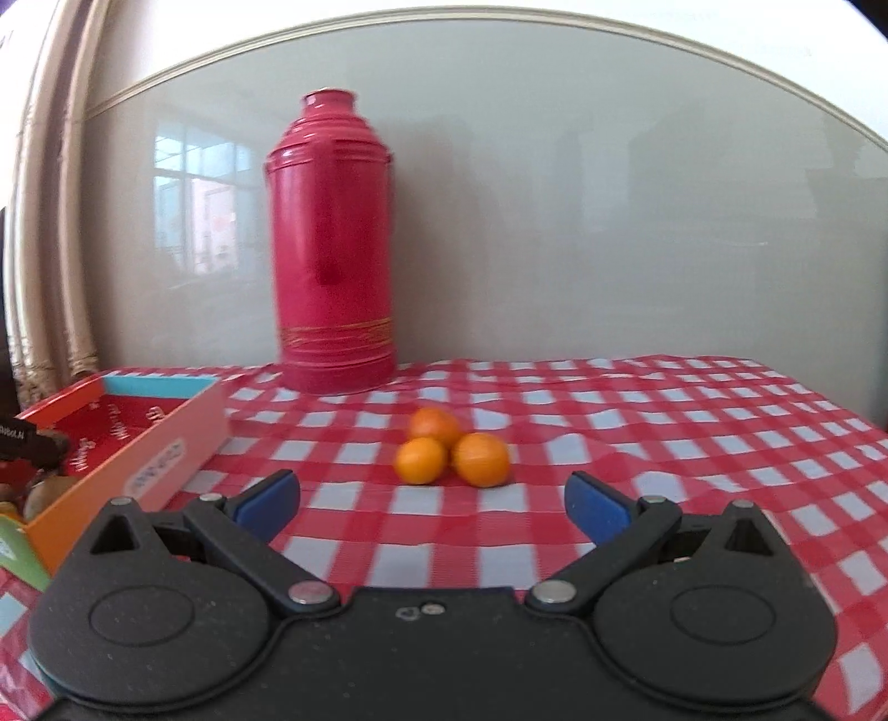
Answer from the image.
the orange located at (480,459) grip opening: 4.0 centimetres
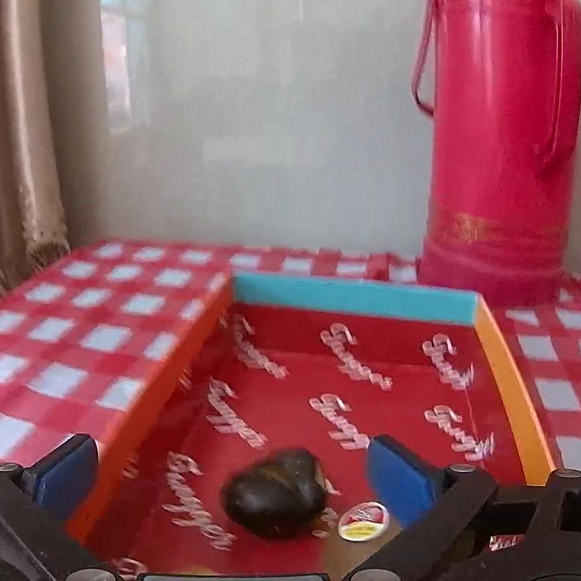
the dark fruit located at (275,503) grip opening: 4.3 centimetres
